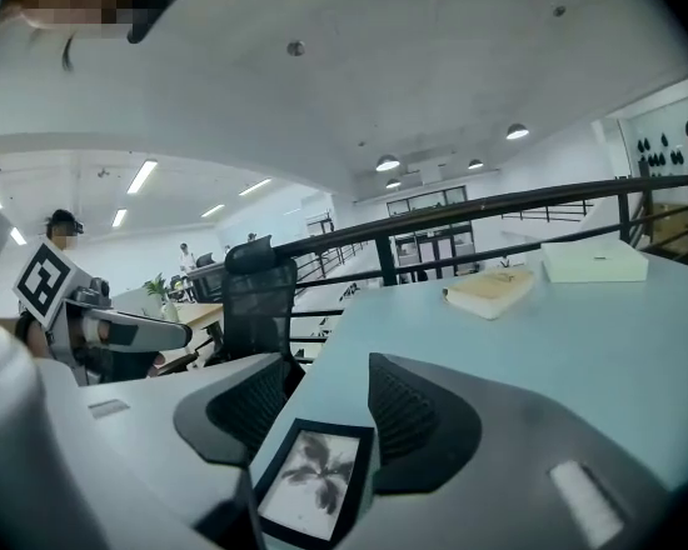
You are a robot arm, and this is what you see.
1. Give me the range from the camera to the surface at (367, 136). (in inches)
about 149.3 in
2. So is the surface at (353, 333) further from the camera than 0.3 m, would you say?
yes
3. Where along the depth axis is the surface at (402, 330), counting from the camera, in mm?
about 421 mm
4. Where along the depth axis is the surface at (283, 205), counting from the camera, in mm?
about 5038 mm
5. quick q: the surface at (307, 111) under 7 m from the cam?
yes
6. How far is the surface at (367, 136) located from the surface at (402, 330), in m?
about 4.786 m
